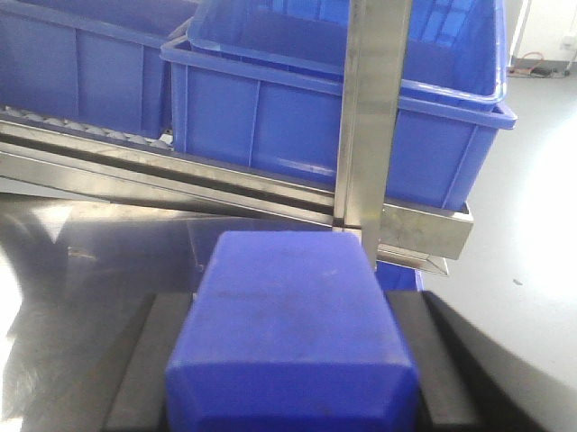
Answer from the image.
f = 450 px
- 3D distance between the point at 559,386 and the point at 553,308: 170.0 cm
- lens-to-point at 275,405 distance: 7.5 cm
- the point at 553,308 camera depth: 151.3 cm
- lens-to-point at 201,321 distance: 8.6 cm
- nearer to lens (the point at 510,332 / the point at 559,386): the point at 559,386
